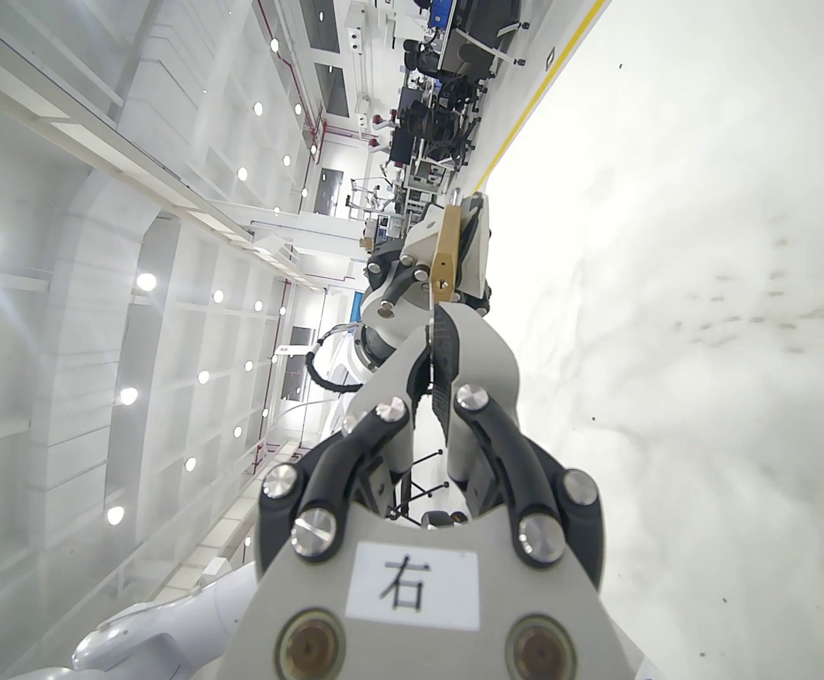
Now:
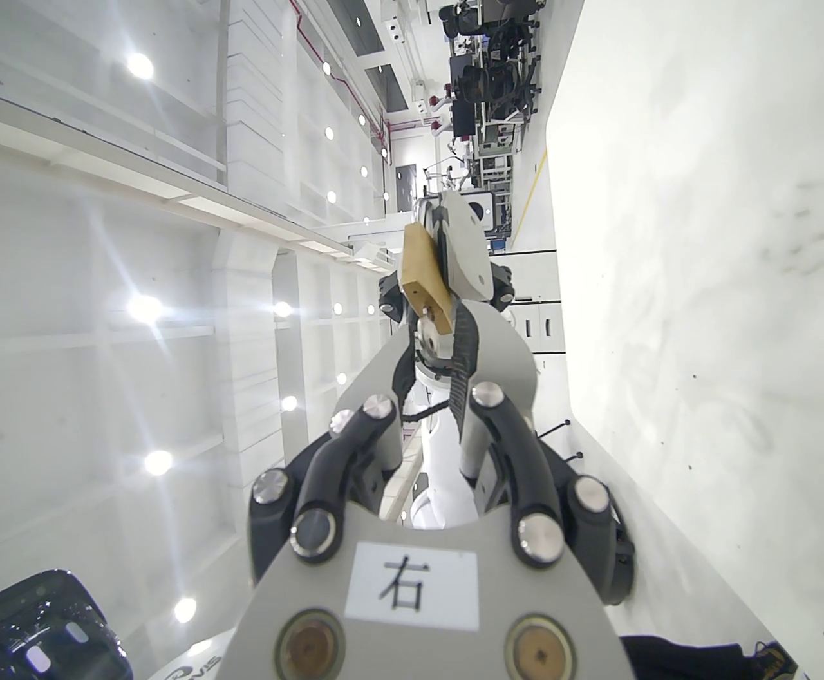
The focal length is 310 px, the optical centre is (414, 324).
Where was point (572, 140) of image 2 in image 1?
[508, 195]
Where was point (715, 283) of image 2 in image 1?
[625, 339]
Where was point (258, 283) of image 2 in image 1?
[123, 243]
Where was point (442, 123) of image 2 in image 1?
[380, 143]
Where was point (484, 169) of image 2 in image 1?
[409, 199]
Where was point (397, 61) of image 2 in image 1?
[349, 69]
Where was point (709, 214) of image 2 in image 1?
[629, 281]
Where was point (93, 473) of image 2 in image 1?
out of view
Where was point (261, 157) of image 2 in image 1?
[171, 105]
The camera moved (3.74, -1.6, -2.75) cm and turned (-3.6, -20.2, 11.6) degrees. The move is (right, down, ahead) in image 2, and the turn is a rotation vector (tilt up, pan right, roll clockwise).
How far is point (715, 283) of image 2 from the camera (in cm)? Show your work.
In image 1: (625, 339)
Lens distortion: too large to triangulate
Depth ≈ 19.6 cm
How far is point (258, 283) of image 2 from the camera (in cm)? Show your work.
In image 1: (123, 243)
Lens distortion: too large to triangulate
Depth ≈ 381.6 cm
